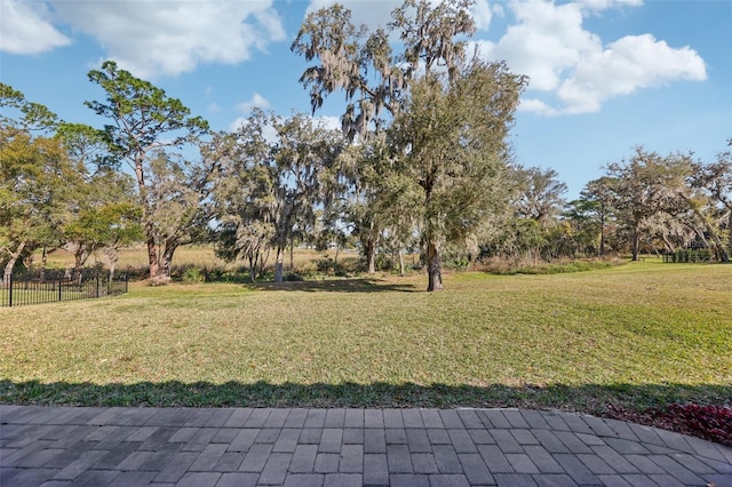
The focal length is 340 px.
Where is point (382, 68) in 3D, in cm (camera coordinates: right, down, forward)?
(66, -694, 1334)

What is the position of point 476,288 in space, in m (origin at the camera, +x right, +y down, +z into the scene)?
(3.54, 1.45, 10.80)

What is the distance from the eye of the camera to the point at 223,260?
714 inches

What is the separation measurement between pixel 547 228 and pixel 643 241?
9.23m

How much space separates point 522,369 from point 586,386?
2.01 feet

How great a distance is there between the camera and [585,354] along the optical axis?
4145mm

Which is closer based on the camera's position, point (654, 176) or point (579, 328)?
point (579, 328)

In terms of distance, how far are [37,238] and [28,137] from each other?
3811mm

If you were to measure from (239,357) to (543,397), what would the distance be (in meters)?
3.41

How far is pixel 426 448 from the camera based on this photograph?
2250 millimetres

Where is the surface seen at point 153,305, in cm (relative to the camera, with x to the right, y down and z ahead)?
(-491, 144, 781)

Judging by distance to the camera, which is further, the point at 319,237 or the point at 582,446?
the point at 319,237

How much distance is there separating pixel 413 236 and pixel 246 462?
8.77m

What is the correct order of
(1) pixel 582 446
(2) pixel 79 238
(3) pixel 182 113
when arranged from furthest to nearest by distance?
1. (3) pixel 182 113
2. (2) pixel 79 238
3. (1) pixel 582 446

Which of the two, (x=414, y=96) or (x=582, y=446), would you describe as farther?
(x=414, y=96)

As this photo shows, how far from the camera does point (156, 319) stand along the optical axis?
6.21 meters

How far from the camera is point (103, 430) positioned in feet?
8.27

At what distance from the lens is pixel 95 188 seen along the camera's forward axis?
1441cm

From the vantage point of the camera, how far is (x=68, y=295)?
10.5m

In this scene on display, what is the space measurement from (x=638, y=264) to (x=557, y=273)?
588 centimetres

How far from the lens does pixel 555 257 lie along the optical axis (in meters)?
20.9

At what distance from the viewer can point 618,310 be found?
19.1 ft

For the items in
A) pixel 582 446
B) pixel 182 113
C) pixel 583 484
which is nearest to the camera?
pixel 583 484
